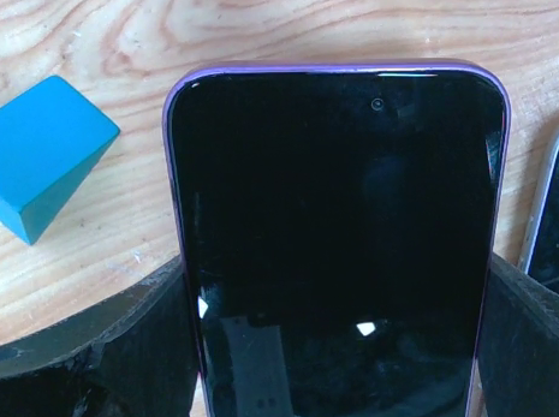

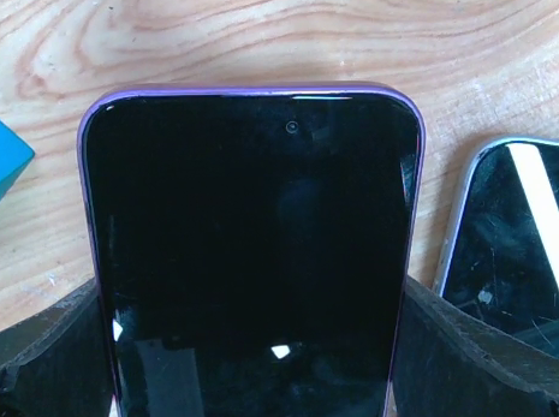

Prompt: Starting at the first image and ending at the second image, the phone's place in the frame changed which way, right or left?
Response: Left.

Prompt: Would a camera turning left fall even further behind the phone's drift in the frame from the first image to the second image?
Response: No.

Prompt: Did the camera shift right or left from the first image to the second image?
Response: Right.

